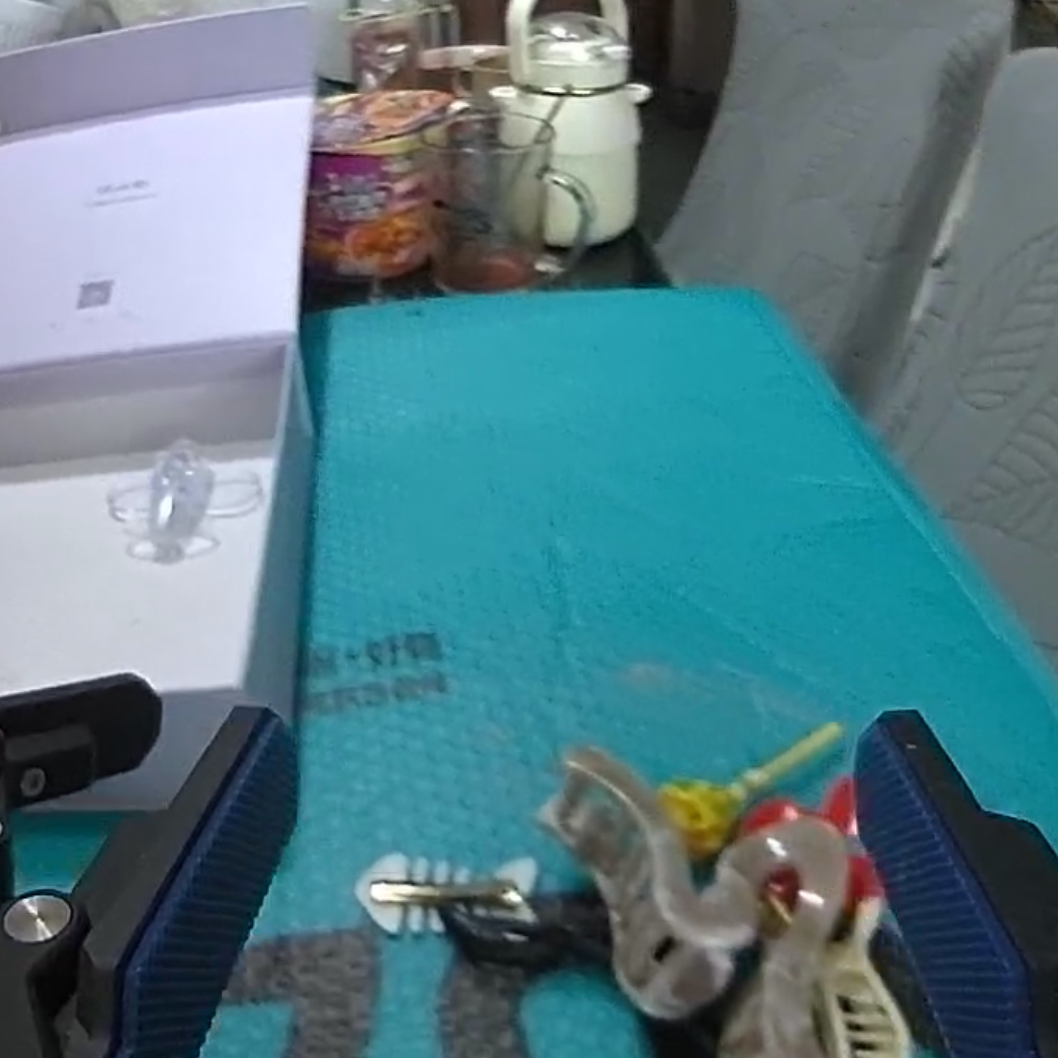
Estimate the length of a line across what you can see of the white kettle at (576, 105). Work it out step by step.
Real size: about 10.5 cm
Opposite edges: (489, 95), (637, 113)
Size in pixels = sqrt((637 - 489)^2 + (113 - 95)^2) = 149 px
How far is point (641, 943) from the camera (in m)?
0.220
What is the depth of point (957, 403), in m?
0.548
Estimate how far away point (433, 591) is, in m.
0.389
